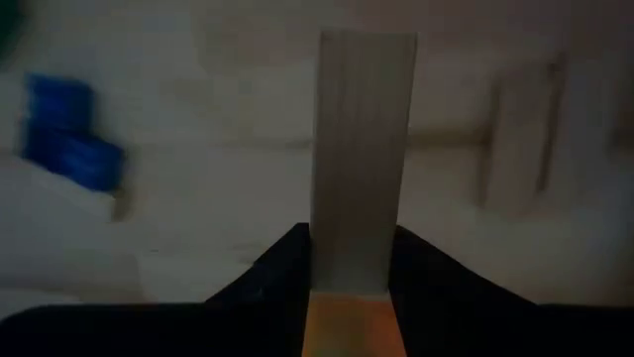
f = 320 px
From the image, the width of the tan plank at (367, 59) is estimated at 0.9 in.
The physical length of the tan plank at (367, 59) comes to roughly 2.8 in.
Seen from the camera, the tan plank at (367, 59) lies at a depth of 3.3 in.
